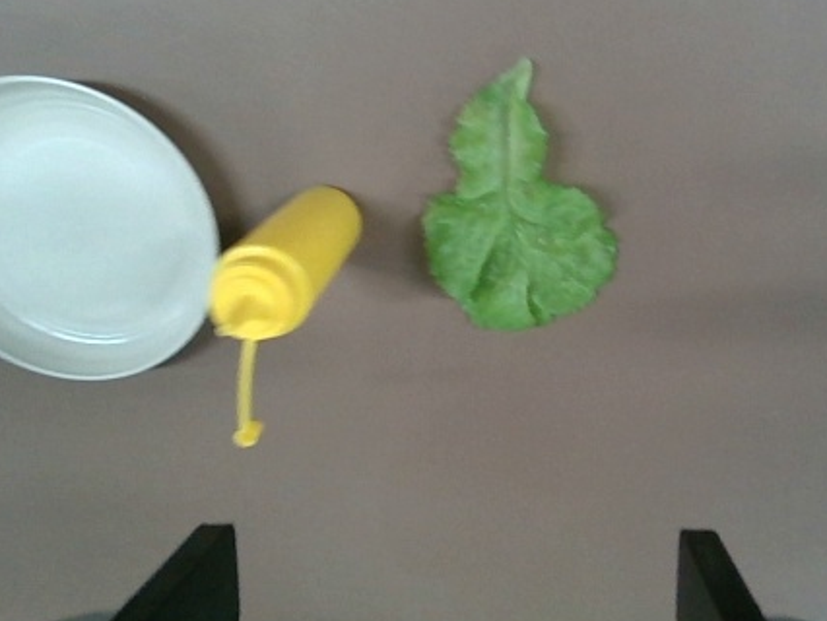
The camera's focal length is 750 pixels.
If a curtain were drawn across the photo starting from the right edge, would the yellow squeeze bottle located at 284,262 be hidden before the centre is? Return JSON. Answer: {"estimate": "no"}
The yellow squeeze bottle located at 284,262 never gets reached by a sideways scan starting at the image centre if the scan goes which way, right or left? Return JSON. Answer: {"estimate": "right"}
